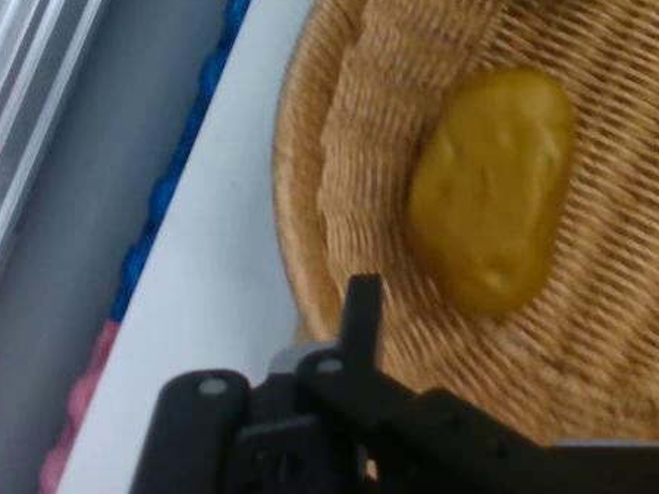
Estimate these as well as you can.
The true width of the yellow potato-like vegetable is 0.055 metres.
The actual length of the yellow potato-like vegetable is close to 0.093 metres.
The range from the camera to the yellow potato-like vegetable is 0.319 metres.
